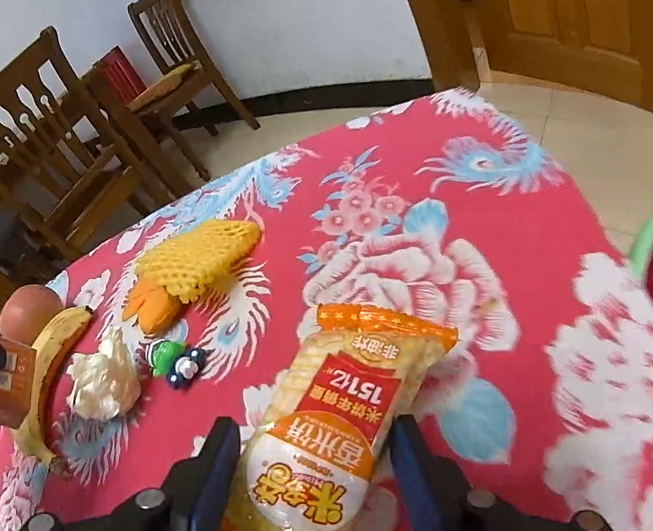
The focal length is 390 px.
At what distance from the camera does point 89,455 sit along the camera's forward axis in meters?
0.21

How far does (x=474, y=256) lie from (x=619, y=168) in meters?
1.07

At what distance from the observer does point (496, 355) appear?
16.2 centimetres

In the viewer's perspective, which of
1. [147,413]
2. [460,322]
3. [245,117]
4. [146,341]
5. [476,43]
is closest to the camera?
[460,322]

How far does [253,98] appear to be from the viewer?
5.949 ft

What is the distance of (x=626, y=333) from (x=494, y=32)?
1.59 metres

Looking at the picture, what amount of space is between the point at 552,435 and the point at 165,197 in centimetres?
129.1

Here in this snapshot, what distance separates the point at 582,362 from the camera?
0.14 meters

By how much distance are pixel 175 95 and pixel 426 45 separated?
1.00m

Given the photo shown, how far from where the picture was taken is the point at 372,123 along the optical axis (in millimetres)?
336

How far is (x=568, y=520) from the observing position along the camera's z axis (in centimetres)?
10.3

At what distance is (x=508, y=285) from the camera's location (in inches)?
7.18

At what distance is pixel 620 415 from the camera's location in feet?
0.39

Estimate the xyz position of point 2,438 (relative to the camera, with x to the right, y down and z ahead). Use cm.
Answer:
(-34.0, 16.4, 26.8)

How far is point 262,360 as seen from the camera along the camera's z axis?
209mm

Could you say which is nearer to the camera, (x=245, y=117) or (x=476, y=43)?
(x=476, y=43)

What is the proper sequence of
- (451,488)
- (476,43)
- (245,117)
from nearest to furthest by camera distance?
(451,488) < (476,43) < (245,117)

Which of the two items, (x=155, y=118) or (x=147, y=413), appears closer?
(x=147, y=413)

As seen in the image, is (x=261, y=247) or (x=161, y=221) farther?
(x=161, y=221)

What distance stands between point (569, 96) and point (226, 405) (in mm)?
1556

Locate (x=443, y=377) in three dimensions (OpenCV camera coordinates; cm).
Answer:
(5.4, 5.0, 16.5)

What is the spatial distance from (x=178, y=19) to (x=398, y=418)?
1.83 m

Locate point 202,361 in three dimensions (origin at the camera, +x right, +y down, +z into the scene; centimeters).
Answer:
(-7.6, 5.7, 22.3)
